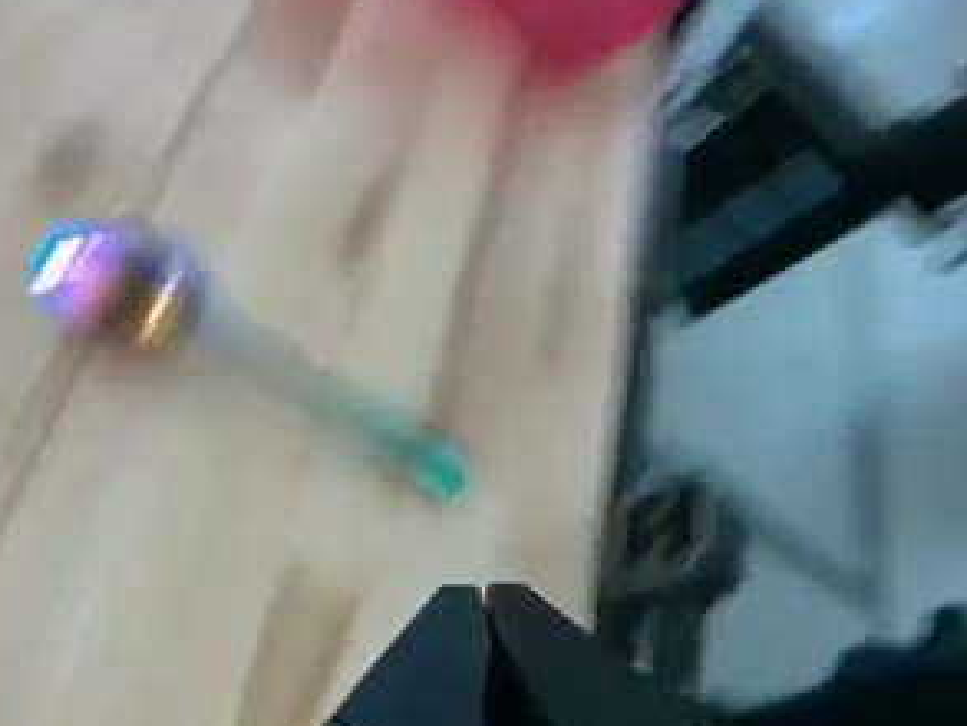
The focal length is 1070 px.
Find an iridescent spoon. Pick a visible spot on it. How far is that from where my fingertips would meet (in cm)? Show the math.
Where the fingertips would meet: at (495, 638), depth ≈ 11.0 cm
Iridescent spoon: at (120, 282), depth ≈ 35.1 cm
Forward = object depth - fingertip depth = 35.1 - 11.0 = 24.1 cm
Right of the fingertips ≈ -10.1 cm
Down from the fingertips ≈ -7.5 cm
Total distance = √(forward² + right² + down²) = √(24.1² + (-10.1)² + (-7.5)²) = 27.2 cm
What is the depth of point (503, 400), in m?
0.442
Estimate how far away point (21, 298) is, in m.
0.328
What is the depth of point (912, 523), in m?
2.448
